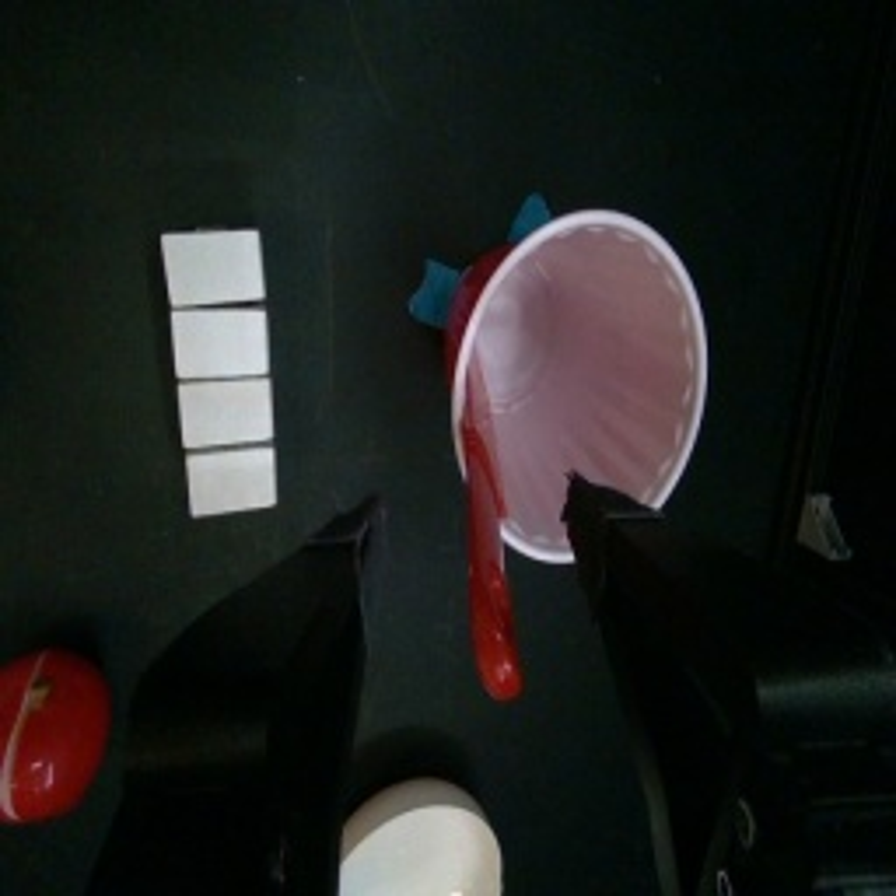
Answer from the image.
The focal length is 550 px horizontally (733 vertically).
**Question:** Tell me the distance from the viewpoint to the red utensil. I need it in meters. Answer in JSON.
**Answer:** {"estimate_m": 0.150}

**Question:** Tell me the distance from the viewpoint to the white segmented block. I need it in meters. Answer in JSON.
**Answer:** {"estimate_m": 0.232}

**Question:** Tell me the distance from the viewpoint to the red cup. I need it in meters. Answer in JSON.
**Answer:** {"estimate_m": 0.282}

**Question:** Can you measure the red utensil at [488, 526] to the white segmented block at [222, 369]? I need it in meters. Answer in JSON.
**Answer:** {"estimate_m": 0.140}

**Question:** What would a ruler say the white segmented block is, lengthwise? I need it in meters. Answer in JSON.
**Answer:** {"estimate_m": 0.036}

